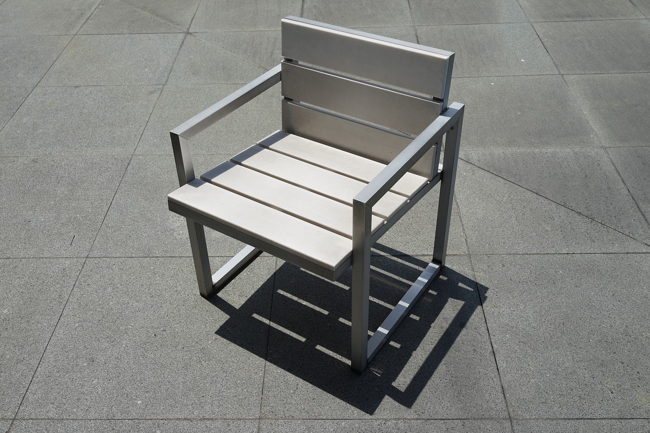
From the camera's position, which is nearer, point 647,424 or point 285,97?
point 647,424

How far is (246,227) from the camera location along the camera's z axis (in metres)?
2.58

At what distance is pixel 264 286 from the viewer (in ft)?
10.9

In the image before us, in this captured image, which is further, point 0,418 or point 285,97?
point 285,97

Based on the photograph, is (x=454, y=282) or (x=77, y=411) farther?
(x=454, y=282)

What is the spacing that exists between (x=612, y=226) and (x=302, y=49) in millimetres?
2033

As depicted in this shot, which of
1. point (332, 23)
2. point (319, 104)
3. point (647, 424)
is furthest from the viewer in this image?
point (332, 23)

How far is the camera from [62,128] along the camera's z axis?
4577 mm

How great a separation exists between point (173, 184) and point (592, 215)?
2.55 metres

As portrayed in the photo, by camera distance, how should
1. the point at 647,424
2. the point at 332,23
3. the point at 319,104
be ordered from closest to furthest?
1. the point at 647,424
2. the point at 319,104
3. the point at 332,23

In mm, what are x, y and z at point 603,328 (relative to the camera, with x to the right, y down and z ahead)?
(1326, 534, 3004)

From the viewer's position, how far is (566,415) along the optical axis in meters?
2.62

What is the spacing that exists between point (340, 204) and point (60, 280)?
1.64m

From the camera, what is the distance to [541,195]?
12.6 feet

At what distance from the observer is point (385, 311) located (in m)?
3.17

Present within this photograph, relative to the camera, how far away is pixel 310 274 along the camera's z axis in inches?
133

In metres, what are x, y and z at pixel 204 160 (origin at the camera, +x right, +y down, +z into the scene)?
(-0.81, -0.38, 4.19)

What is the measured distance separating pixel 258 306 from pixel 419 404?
3.16 feet

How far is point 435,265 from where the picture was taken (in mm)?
3364

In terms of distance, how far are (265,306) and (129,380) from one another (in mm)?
744

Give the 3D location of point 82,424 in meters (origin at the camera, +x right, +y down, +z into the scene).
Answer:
(-1.01, 0.87, 2.63)

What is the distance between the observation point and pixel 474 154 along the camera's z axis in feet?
13.9

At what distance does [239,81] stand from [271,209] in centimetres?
262
